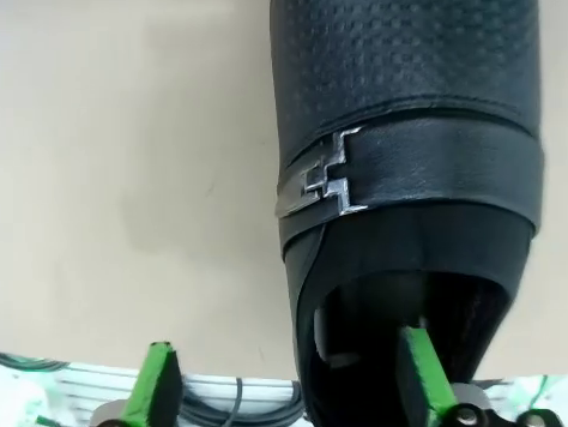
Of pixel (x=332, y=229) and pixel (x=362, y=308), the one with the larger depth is pixel (x=362, y=308).
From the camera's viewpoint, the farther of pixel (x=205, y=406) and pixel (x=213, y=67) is pixel (x=205, y=406).
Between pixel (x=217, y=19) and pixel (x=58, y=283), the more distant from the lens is pixel (x=58, y=283).
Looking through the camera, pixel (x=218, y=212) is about 20.7 cm away.
